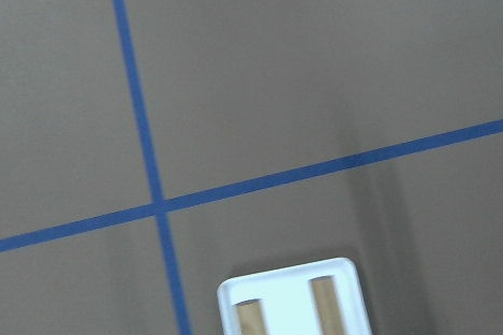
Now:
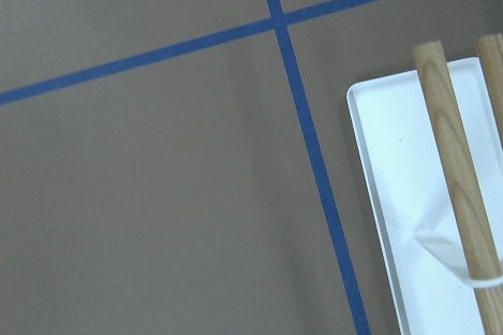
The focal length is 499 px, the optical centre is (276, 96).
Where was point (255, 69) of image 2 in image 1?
[133, 256]
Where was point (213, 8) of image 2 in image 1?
[97, 191]
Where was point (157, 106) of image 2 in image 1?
[32, 291]
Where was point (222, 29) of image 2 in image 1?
[104, 213]
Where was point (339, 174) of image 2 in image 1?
out of view
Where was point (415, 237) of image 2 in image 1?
out of view
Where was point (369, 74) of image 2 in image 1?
[242, 268]
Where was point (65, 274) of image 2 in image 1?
out of view
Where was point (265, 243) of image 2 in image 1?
out of view
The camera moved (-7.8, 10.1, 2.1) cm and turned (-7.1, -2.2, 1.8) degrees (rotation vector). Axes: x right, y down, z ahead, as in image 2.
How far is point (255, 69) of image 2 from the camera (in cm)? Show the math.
In image 1: (133, 256)
Lens distortion: small
With the camera's turn undone = (133, 256) rotated by (7.1, 2.2, -1.8) degrees = (162, 193)
Disparity in y = 193 - 69 = 124 px
Pixels from centre = 193 - 96 = 97 px
Depth = (focal length * move down - pixels from centre * move ahead) / disparity = (499 * 10.1 - 97 * 2.1) / 124 = (5039.9 - 203.7) / 124 = 4836.2 / 124 = 39.0 cm
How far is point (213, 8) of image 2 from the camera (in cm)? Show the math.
In image 1: (97, 191)
Lens distortion: small
With the camera's turn undone = (97, 191) rotated by (7.1, 2.2, -1.8) degrees = (123, 132)
Disparity in y = 132 - 8 = 124 px
Pixels from centre = 132 - 96 = 36 px
Depth = (focal length * move down - pixels from centre * move ahead) / disparity = (499 * 10.1 - 36 * 2.1) / 124 = (5039.9 - 75.6) / 124 = 4964.3 / 124 = 40.0 cm
